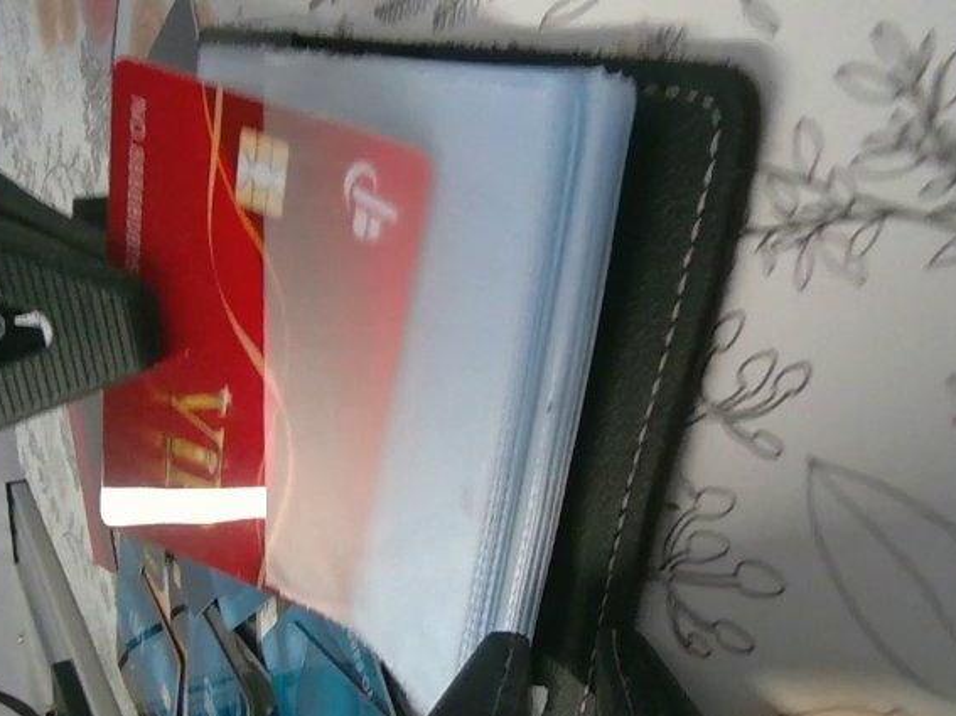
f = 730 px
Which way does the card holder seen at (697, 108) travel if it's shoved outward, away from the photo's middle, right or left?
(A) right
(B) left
A
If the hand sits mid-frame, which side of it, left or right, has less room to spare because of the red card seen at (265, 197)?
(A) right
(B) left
B
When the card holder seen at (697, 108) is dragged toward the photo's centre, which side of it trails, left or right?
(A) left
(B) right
B
